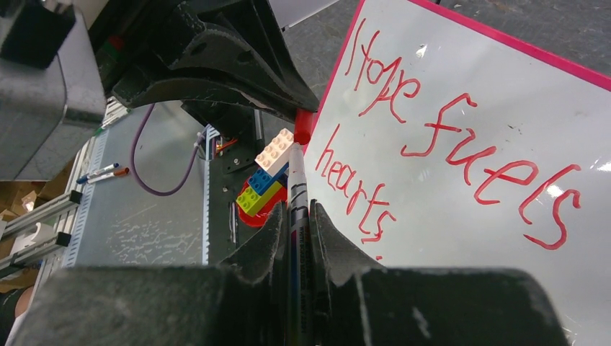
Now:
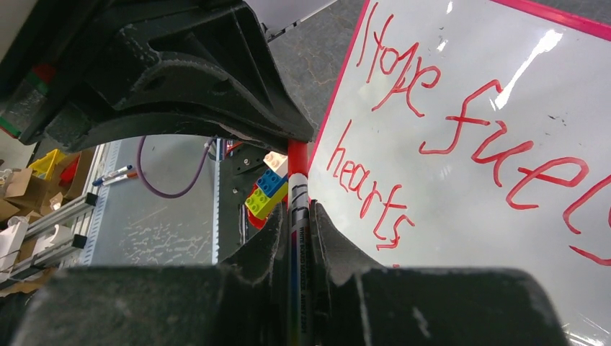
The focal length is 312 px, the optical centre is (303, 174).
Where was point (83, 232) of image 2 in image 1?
[66, 230]
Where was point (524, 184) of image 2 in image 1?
[488, 183]
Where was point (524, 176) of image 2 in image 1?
[489, 176]
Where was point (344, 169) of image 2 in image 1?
[331, 169]
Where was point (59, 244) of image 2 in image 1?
[41, 242]
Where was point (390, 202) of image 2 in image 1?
[375, 199]
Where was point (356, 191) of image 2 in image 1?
[343, 189]
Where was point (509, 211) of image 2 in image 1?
[476, 206]
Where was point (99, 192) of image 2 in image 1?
[83, 189]
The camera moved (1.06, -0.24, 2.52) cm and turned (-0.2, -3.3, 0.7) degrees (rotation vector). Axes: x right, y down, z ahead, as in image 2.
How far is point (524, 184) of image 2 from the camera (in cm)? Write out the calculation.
Same point in image 1: (488, 183)
Lens distortion: small
Without the rotation = (488, 183) rotated by (0.2, 3.3, -0.7) degrees = (513, 180)
Disparity in x = 513 − 524 = -11 px
Pixels from centre = 513 − 303 = 210 px
Depth = (focal length × move right − pixels from centre × move ahead) ÷ disparity = (312 × 1.06 − 210 × 2.52) ÷ (-11) = (330.72 − 529.2) ÷ (-11) = -198.48 ÷ (-11) = 18.0 cm
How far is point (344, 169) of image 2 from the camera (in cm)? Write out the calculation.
Same point in image 1: (331, 169)
Lens distortion: small
Without the rotation = (331, 169) rotated by (0.2, 3.3, -0.7) degrees = (349, 167)
Disparity in x = 349 − 344 = 5 px, too small to triangulate
Estimated depth ≈ 34.7 cm
